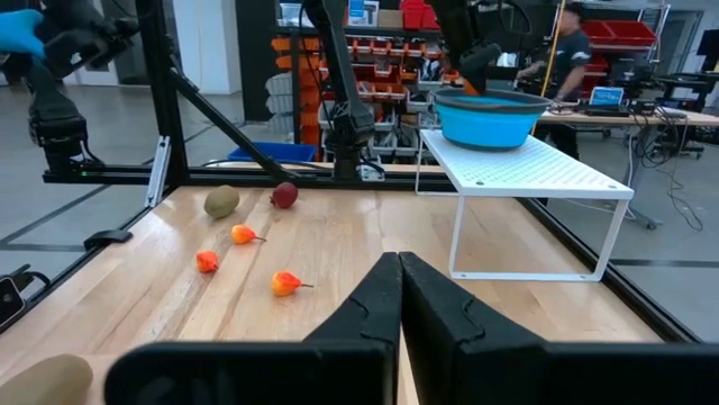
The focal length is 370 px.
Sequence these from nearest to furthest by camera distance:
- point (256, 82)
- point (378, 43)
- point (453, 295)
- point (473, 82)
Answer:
point (453, 295)
point (473, 82)
point (378, 43)
point (256, 82)

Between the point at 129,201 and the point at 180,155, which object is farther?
the point at 129,201

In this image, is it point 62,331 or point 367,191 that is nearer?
point 62,331

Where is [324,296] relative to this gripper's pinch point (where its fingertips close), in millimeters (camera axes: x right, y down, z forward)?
(-57, 96, 346)

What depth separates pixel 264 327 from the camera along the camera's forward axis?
1.314 feet

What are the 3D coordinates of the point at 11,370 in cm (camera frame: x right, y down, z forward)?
(-32.7, 15.5, 33.8)

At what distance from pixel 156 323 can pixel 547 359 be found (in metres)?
0.454

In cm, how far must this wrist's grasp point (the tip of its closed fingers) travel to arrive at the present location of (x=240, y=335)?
33.5

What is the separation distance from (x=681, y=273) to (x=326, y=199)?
7.750 feet

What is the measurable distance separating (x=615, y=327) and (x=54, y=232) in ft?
9.136

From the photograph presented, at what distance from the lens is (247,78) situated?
377.3 cm

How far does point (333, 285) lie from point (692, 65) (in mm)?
5853

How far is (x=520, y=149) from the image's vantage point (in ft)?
1.994

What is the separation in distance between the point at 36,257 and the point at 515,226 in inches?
94.93

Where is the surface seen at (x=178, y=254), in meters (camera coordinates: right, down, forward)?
(-0.268, 0.072, 0.528)

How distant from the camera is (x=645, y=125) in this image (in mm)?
2263

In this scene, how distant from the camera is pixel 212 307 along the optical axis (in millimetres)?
428

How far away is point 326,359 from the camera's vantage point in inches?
1.37

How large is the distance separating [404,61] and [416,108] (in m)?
0.300

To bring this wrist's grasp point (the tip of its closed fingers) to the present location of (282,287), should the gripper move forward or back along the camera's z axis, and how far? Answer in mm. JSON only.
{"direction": "forward", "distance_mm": 336}

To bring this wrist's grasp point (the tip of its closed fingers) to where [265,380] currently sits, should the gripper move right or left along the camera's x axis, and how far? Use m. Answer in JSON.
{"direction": "left", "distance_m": 0.020}

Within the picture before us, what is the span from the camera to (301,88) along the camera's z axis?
8.606ft

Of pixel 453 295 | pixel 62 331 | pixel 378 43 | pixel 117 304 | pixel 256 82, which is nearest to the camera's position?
pixel 453 295

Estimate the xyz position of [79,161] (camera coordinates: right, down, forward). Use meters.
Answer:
(-0.606, -0.094, 0.773)

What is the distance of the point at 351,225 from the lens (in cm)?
63.4

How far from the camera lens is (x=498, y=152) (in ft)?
1.909

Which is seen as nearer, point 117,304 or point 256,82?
point 117,304
